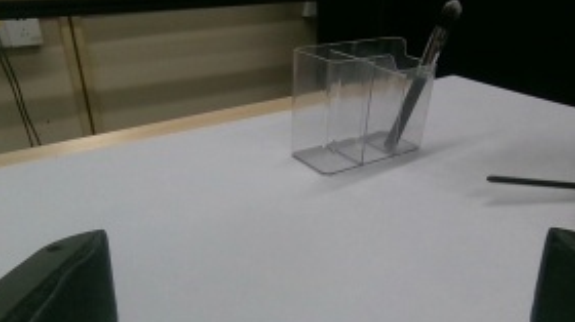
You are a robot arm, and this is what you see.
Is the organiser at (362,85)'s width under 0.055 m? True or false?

False.

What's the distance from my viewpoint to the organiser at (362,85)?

About 0.370 m.

